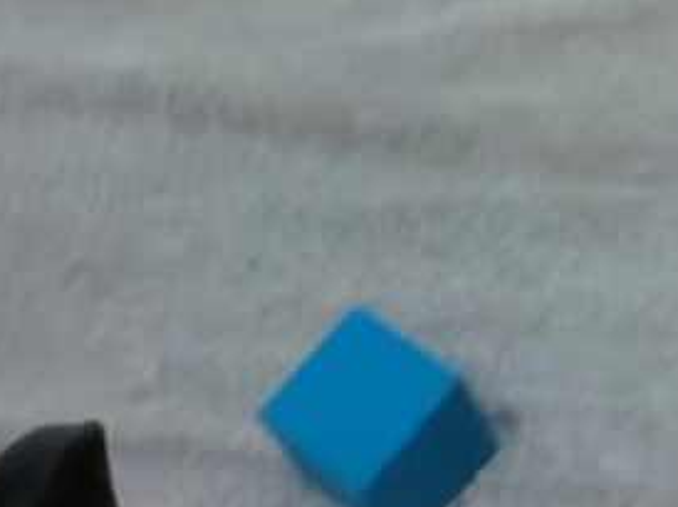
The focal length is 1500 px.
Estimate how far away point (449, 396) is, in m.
0.361
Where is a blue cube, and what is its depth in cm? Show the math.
Position in the image: (372, 419)
Edge pixels: (305, 363), (460, 491)
Size in pixels = √((460 − 305)² + (491 − 363)²) = 201 px
Physical size ≈ 5.1 cm
Depth = focal length × physical size ÷ size in pixels = 1500 × 5.1 ÷ 201 = 38.1 cm
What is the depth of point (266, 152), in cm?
46.4
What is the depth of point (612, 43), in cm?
45.4
